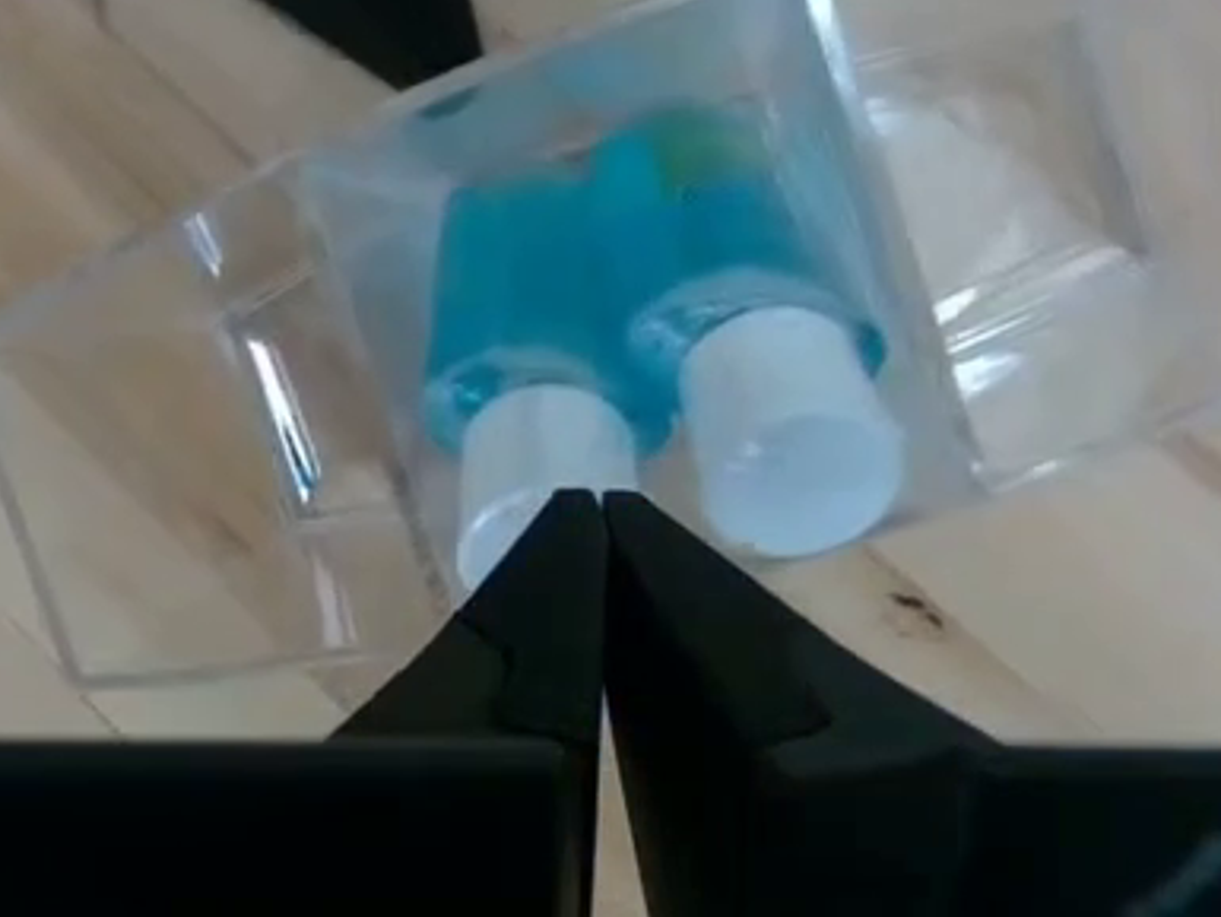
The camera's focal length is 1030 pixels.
| the white cap at pixel (794, 433) breadth | 2 cm |
| the white cap at pixel (794, 433) depth (from camera) | 11 cm |
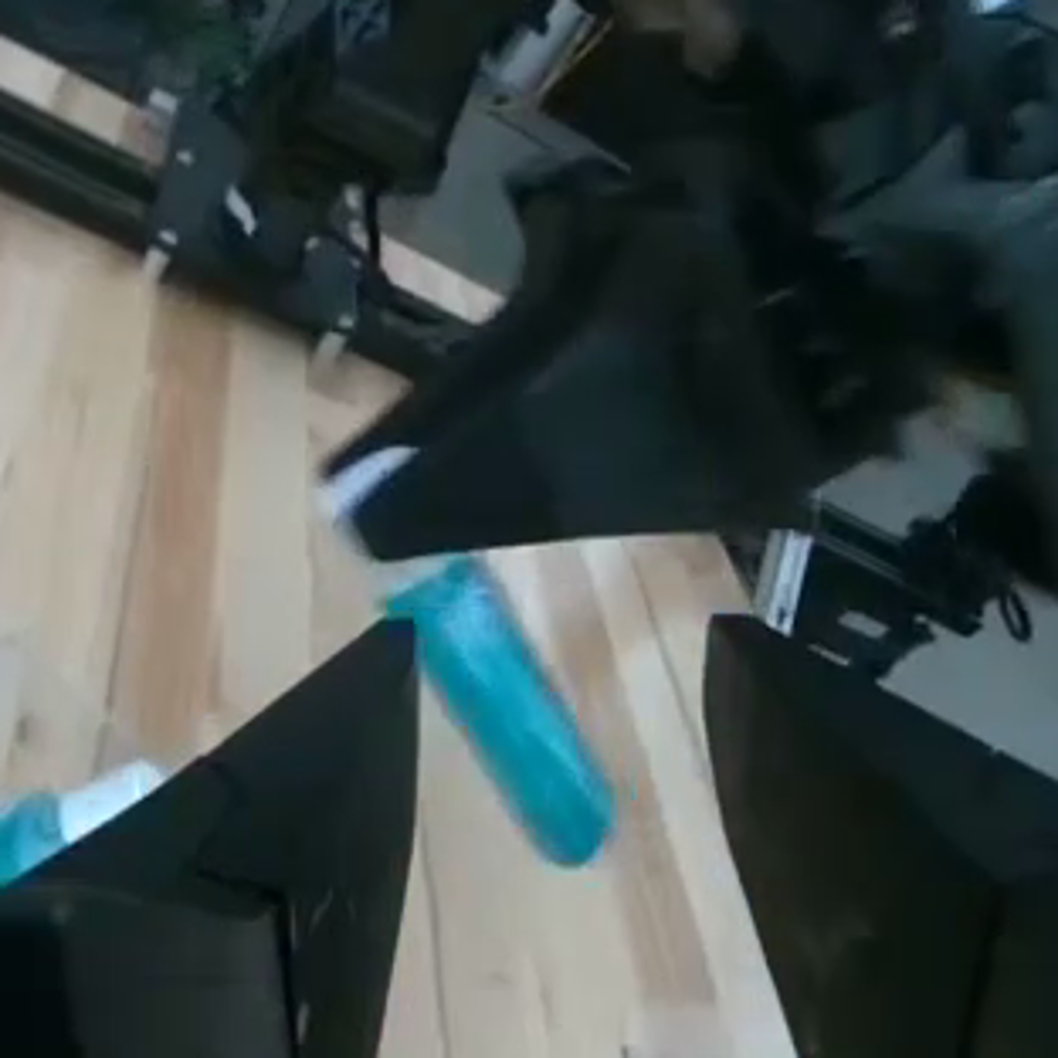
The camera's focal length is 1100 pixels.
| the small blue tube at pixel (510, 713) breadth | 2 cm |
| the small blue tube at pixel (510, 713) depth (from camera) | 21 cm |
